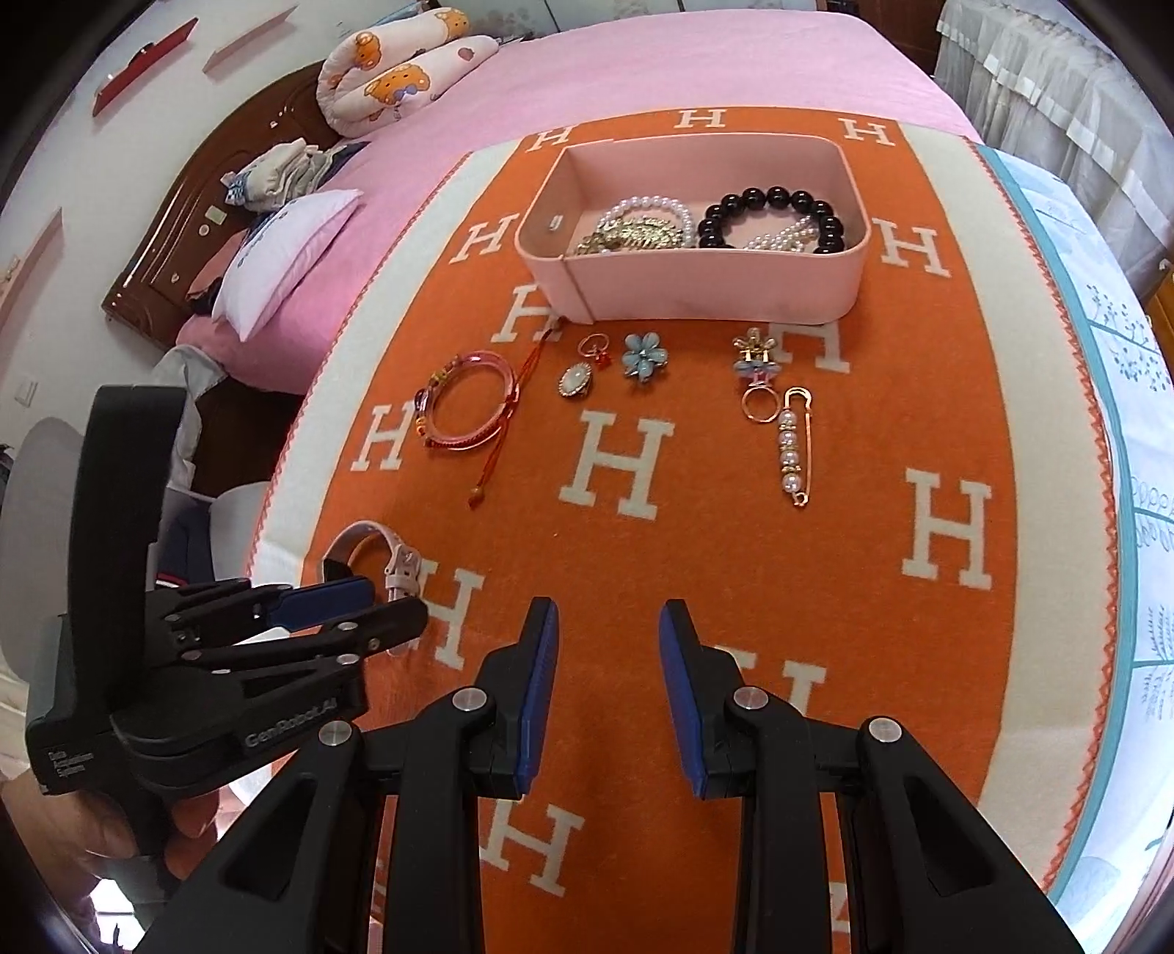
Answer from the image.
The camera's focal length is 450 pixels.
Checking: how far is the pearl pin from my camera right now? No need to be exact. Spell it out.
seventeen centimetres
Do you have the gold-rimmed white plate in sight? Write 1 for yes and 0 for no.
0
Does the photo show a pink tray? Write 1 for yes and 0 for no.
1
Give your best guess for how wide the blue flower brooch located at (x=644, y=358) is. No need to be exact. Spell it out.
two centimetres
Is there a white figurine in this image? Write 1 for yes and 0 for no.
0
